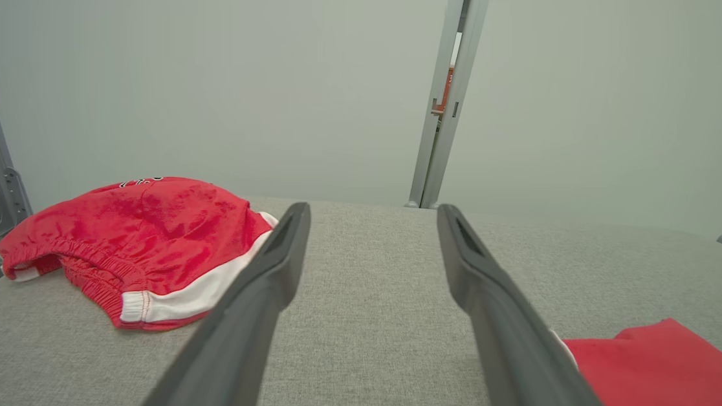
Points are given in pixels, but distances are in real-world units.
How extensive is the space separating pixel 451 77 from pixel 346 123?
25.6cm

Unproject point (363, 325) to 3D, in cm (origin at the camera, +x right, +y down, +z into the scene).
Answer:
(0.2, 10.4, 27.0)

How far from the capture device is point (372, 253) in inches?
14.15

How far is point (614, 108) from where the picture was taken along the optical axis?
73.1 centimetres

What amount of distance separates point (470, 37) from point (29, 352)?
2.603 feet

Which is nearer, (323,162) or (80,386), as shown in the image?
(80,386)

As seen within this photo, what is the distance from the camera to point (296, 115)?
707mm

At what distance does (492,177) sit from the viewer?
80.1 cm

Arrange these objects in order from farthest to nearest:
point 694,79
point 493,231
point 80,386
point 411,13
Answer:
point 694,79, point 411,13, point 493,231, point 80,386

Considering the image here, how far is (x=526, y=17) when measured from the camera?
63.9 centimetres

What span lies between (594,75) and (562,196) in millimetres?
309

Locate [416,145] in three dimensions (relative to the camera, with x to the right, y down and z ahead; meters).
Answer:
(0.133, -0.139, 0.753)

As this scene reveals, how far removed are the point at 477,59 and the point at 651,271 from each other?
50.6 centimetres

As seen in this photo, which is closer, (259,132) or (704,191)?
(259,132)

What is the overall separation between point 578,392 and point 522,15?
783 mm

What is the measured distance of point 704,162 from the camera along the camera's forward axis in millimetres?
806

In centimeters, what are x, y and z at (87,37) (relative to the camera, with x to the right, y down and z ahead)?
(-55.8, -33.8, 61.4)

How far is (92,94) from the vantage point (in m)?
0.663

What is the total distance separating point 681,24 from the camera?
65.2 cm

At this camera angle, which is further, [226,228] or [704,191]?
[704,191]

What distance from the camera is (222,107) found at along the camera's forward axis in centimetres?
69.1

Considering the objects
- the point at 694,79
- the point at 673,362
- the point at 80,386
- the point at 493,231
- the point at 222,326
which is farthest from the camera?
the point at 694,79

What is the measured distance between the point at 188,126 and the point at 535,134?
2.669 feet
